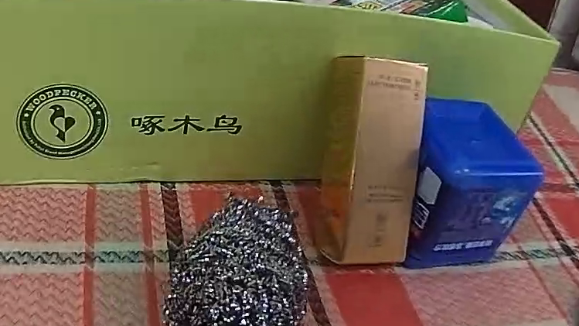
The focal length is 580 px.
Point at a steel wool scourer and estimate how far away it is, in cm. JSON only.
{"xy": [233, 296], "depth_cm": 15.6}
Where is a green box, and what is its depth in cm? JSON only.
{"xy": [168, 80], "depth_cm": 21.7}
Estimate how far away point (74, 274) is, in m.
0.204
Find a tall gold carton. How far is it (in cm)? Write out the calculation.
Location: (373, 156)
Edges: (361, 264), (379, 58)
Size in pixels = sqrt((379 - 361)**2 + (264 - 58)**2) = 207 px
Actual size ~ 8.0 cm
Distance from the camera = focal length * actual size / size in pixels = 580 * 8.0 / 207 = 22.4 cm
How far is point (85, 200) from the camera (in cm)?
23.4
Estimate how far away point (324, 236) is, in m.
0.235
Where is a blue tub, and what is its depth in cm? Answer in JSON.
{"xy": [470, 181], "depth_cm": 20.9}
